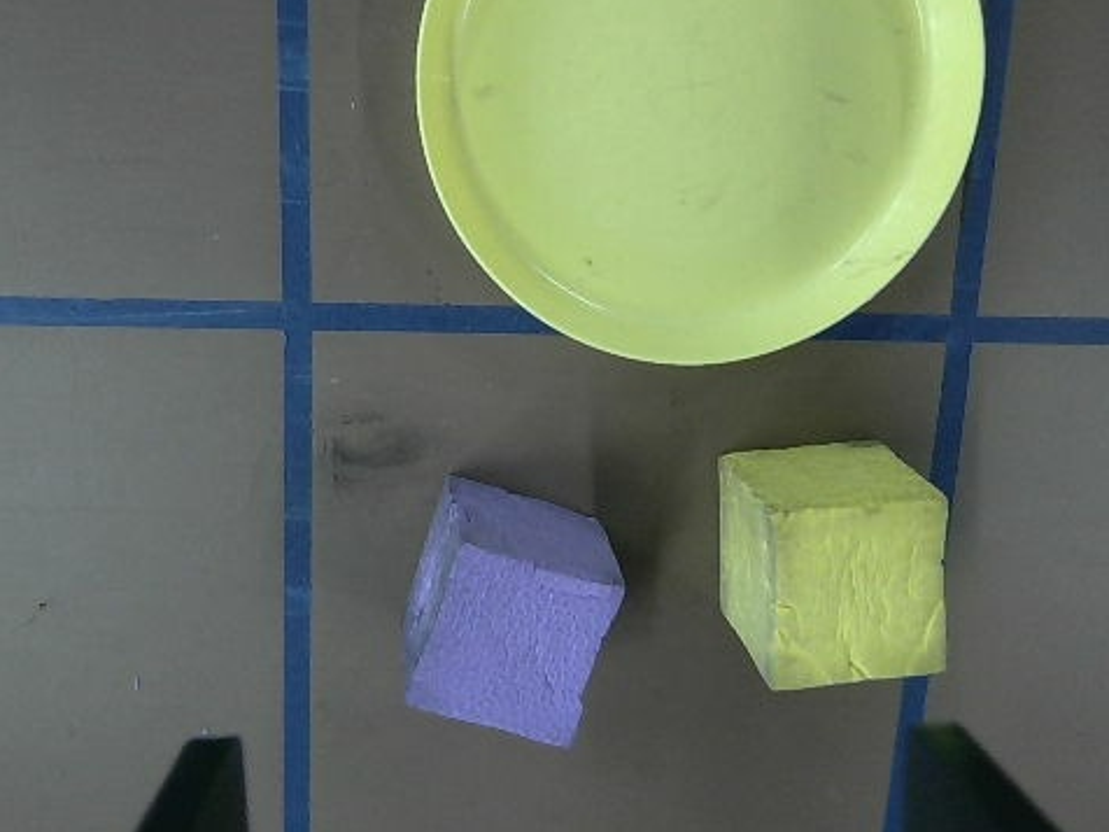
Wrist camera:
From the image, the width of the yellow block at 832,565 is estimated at 78 millimeters.
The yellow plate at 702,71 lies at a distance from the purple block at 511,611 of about 188 millimeters.
